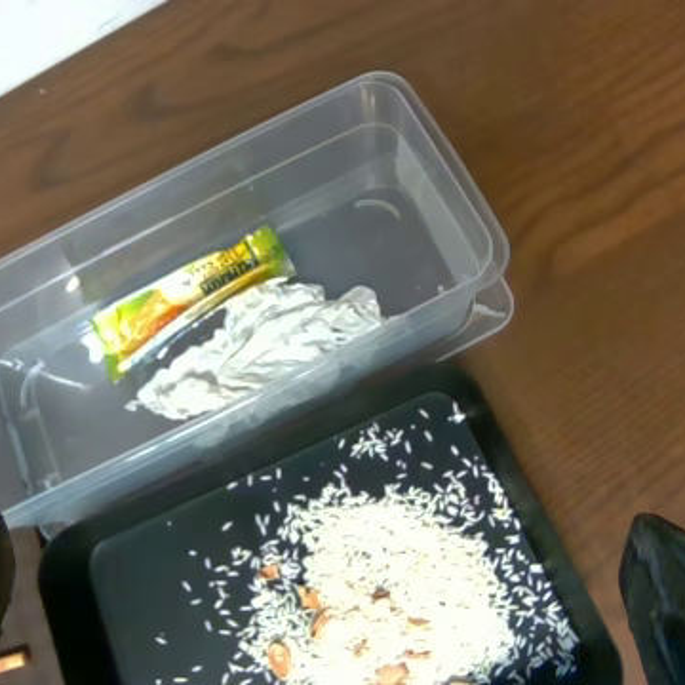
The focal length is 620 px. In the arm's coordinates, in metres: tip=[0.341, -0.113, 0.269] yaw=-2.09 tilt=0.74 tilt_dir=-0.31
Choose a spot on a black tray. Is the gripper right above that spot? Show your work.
Black tray: pixel (117, 567)
Spot straight below the gripper: (398, 538)
Gap right in the picture ≈ -0.172 m
Gap up in the picture ≈ -0.020 m
Picture right, in the arm's axes = (cos(yaw), sin(yaw)) = (cos(-2.09), sin(-2.09)) = (-0.496, -0.868)
Picture up, in the arm's axes = (-sin(yaw), cos(yaw)) = (0.868, -0.496)
Move = gap right × picture right + gap up × picture up = -0.172 × (-0.496, -0.868) + (-0.020) × (0.868, -0.496) = (0.068, 0.159) m
New position = tip + move = (0.341, -0.113) + (0.068, 0.159) = (0.409, 0.046) m
Distance to move = √(0.068² + 0.159²) = 0.173 m
Lined up (within 0.02 m)? 0.173 ≥ 0.02, so no
